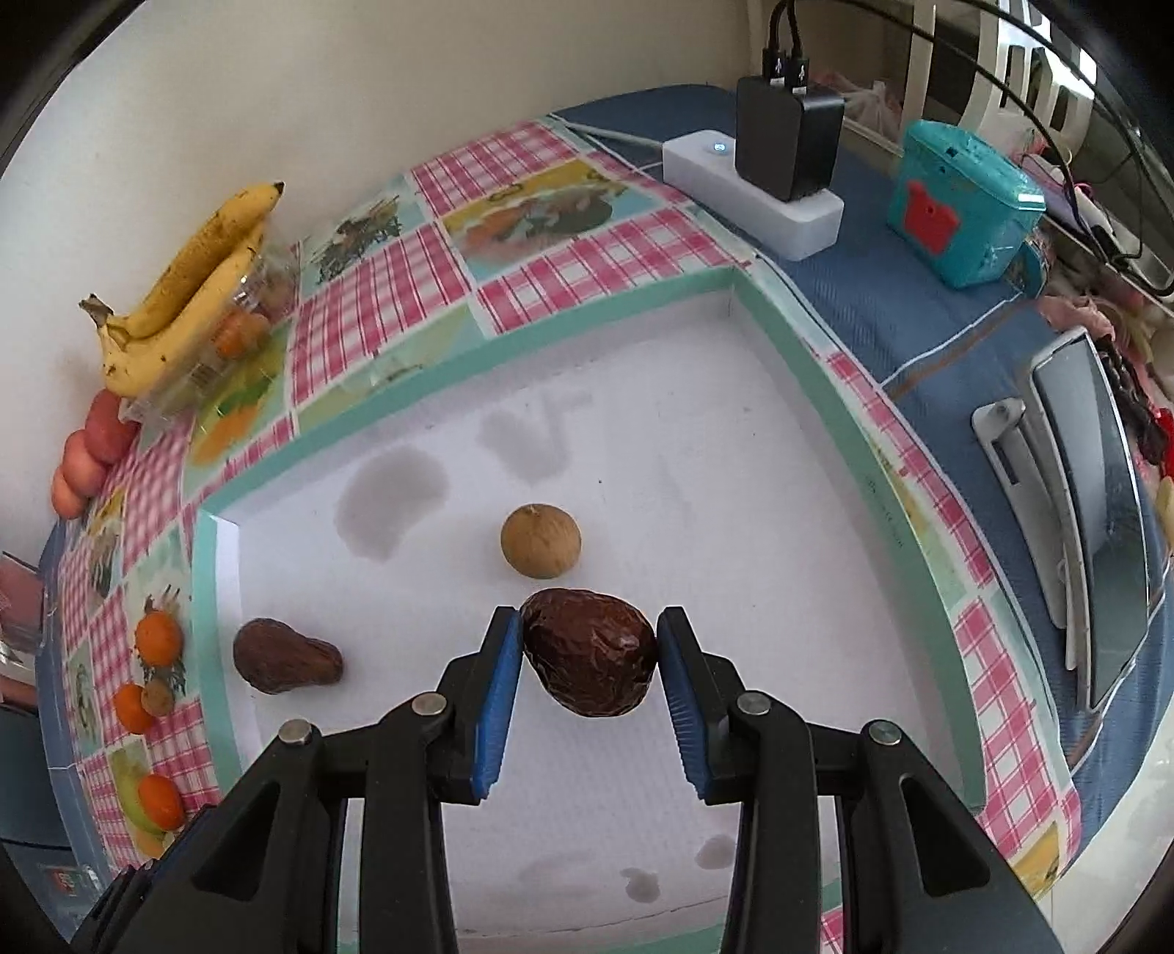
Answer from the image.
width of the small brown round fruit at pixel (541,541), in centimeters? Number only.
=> 2.7
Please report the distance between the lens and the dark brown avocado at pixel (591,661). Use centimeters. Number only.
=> 10.5
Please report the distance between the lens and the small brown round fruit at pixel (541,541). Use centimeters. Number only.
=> 14.1
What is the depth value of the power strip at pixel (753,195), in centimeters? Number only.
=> 18.3
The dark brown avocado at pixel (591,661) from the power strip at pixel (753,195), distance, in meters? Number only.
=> 0.231
